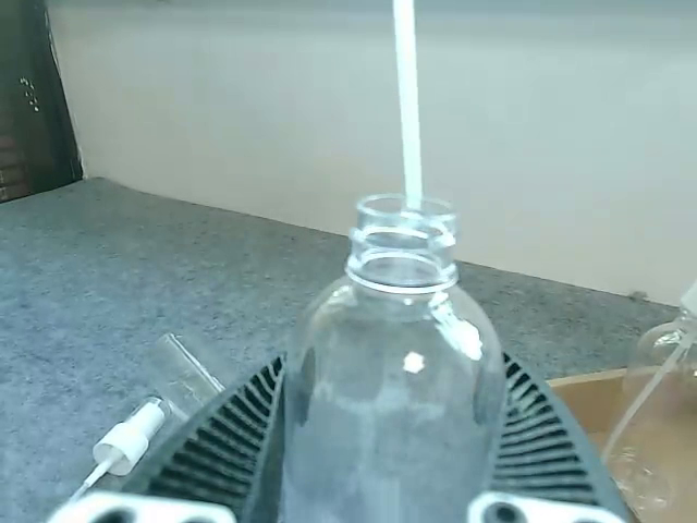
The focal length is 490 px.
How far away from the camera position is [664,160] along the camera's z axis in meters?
0.385

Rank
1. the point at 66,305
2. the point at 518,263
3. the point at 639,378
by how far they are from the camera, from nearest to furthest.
the point at 639,378 → the point at 66,305 → the point at 518,263

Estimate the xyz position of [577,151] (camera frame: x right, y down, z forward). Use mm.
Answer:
(180, -92, 411)

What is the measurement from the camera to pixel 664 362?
0.723 ft

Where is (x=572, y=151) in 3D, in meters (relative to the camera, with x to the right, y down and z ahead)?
(0.177, -0.092, 0.413)

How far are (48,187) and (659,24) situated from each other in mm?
740

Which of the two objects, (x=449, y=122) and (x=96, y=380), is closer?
(x=96, y=380)

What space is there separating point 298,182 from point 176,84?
19.2 cm

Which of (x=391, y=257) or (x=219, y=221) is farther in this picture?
(x=219, y=221)

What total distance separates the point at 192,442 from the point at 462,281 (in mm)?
392

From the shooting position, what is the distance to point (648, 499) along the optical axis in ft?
0.822

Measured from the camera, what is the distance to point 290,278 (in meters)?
0.465

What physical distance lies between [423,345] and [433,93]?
1.295 feet

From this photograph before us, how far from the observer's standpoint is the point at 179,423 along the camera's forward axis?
29.4 cm

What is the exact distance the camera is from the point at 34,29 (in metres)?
0.622

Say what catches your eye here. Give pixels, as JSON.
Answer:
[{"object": "upright clear bottle", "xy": [398, 372]}]

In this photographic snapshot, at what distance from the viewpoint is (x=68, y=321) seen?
0.395 meters

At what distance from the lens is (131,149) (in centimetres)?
66.8
